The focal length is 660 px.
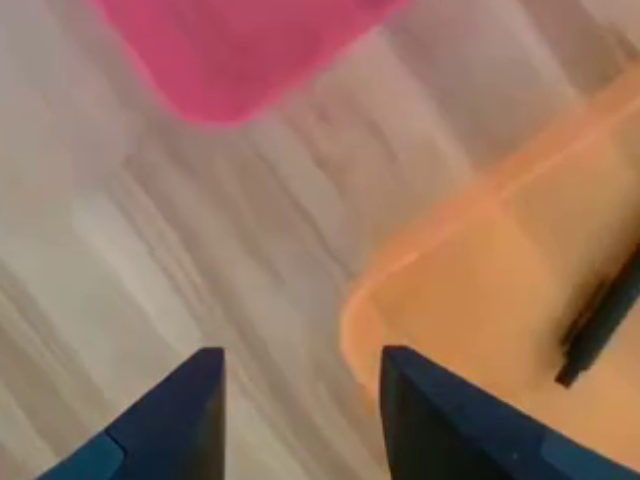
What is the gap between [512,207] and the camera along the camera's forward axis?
10.14 inches

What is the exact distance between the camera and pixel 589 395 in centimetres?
27.0

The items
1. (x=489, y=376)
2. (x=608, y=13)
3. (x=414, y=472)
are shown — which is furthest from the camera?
(x=489, y=376)

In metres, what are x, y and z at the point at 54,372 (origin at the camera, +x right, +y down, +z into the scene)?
(-0.111, 0.056, 0.266)

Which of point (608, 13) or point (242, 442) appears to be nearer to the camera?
point (608, 13)

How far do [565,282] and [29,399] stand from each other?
0.221m

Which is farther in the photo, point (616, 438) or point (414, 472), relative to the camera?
point (616, 438)

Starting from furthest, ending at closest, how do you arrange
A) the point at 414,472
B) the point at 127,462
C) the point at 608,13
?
the point at 608,13 > the point at 414,472 > the point at 127,462

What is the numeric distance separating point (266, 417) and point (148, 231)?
0.090m

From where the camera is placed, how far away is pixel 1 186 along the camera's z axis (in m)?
0.253

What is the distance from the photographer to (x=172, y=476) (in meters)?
0.063

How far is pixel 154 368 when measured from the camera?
0.266 meters

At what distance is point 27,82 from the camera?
0.247 m

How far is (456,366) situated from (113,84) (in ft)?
0.566

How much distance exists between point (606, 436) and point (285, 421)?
0.127m

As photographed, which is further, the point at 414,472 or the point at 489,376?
the point at 489,376

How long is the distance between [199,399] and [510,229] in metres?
0.198

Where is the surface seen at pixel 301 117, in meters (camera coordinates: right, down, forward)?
(-0.008, -0.046, 0.251)

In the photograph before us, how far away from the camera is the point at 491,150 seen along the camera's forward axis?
0.254m

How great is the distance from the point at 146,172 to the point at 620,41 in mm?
178

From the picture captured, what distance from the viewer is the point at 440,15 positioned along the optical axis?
0.246m

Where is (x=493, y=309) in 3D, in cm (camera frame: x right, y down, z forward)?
(6.6, 2.7, 26.4)

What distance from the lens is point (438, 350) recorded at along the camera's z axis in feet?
0.875
